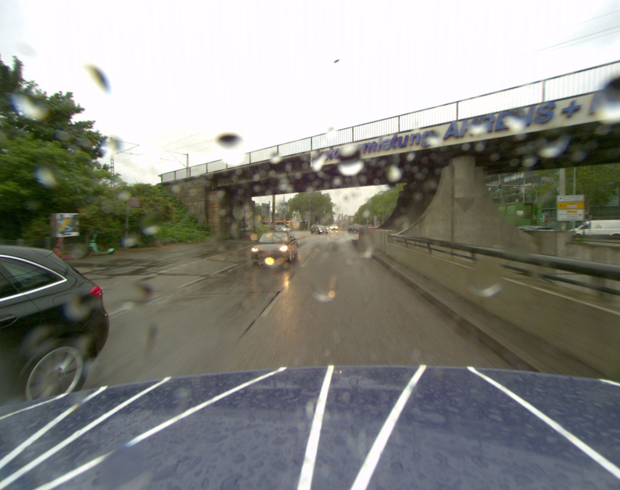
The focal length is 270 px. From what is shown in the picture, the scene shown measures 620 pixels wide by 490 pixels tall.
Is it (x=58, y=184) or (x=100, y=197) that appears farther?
(x=100, y=197)

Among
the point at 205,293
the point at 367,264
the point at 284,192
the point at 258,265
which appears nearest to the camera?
the point at 205,293

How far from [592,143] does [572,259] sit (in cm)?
637

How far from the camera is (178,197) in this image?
29868 mm

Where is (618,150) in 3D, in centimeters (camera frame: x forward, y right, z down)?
(1147, 1462, -442)

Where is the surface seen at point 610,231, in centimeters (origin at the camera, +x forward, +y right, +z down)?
(3204, 3889, -167)

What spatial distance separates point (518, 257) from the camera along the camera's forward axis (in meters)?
12.6

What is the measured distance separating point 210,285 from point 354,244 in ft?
50.8

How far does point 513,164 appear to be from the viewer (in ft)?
52.8

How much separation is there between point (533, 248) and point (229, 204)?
80.0 feet

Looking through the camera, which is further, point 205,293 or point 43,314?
point 205,293

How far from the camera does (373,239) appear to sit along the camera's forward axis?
15842 mm

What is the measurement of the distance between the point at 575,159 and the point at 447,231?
10.9 m

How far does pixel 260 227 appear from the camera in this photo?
135 ft

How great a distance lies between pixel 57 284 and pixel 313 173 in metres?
17.2

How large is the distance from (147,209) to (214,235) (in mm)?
8499

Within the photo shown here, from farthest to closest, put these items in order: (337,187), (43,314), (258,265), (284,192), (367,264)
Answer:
(284,192) → (337,187) → (258,265) → (367,264) → (43,314)

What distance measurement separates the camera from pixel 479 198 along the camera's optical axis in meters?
12.6

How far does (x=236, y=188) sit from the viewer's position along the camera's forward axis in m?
27.8

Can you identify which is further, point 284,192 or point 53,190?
point 284,192

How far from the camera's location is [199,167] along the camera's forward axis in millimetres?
26956

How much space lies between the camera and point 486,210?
1257cm

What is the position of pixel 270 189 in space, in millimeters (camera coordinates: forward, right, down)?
(27464, -3884, -5634)
